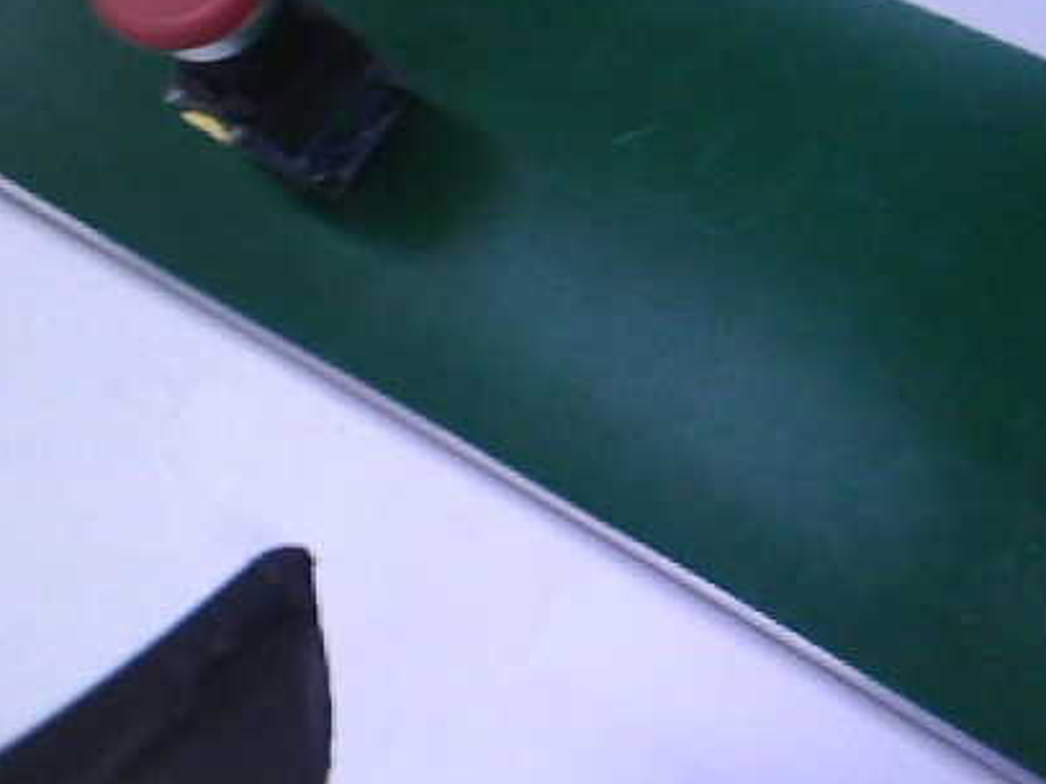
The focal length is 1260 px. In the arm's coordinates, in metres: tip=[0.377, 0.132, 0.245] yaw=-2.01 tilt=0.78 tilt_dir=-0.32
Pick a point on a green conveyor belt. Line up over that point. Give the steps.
Green conveyor belt: pixel (844, 296)
Spot straight below the gripper: (825, 765)
Gap right in the picture ≈ 0.014 m
Gap up in the picture ≈ 0.095 m
Picture right, in the arm's axes = (cos(yaw), sin(yaw)) = (cos(-2.01), sin(-2.01)) = (-0.425, -0.905)
Picture up, in the arm's axes = (-sin(yaw), cos(yaw)) = (0.905, -0.425)
Move = gap right · picture right + gap up · picture up = 0.014 · (-0.425, -0.905) + 0.095 · (0.905, -0.425) = (0.080, -0.053) m
New position = tip + move = (0.377, 0.132) + (0.080, -0.053) = (0.457, 0.079) m
Distance to move = √(0.080² + (-0.053)²) = 0.096 m
Lined up before moving (within 0.02 m)? 0.096 ≥ 0.02, so no
